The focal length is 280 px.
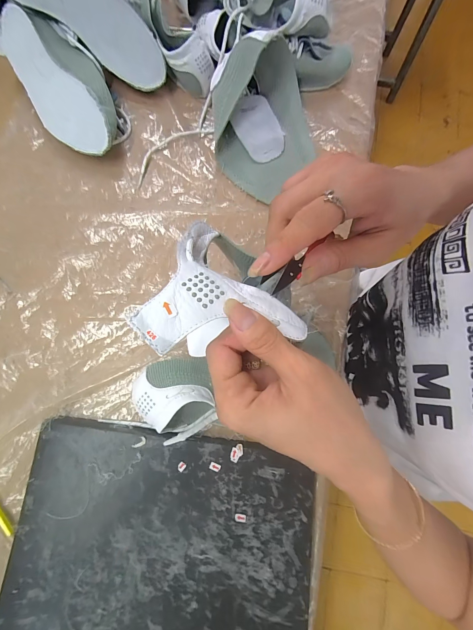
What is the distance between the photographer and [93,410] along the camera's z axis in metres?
0.329

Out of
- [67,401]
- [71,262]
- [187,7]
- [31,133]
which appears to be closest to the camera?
[67,401]

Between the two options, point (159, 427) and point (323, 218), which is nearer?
point (323, 218)

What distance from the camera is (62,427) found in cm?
30.3

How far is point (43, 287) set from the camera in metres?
0.355

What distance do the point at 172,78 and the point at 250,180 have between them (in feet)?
0.690

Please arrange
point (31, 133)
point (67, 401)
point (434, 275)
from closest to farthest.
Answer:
point (434, 275)
point (67, 401)
point (31, 133)

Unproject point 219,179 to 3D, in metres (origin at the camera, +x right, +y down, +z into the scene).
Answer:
(-0.025, -0.195, 0.405)

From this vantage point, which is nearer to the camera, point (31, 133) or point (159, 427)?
point (159, 427)

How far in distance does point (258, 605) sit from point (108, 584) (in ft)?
0.494

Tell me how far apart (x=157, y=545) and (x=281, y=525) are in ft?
0.425

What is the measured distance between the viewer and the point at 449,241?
207 millimetres

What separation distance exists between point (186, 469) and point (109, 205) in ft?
1.151

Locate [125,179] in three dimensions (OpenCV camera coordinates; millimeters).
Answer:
(-158, -192, 399)

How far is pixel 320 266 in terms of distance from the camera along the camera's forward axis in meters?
0.172

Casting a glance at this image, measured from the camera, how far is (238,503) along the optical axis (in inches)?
11.76

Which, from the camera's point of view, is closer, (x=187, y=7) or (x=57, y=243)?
(x=57, y=243)

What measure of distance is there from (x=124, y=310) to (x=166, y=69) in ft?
1.191

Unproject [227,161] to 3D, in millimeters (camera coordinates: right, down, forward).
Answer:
(-14, -219, 404)

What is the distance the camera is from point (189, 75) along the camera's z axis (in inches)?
15.96

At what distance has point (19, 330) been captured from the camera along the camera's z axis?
34.3 centimetres

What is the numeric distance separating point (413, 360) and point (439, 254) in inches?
3.21

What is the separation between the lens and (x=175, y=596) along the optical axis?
0.899 ft
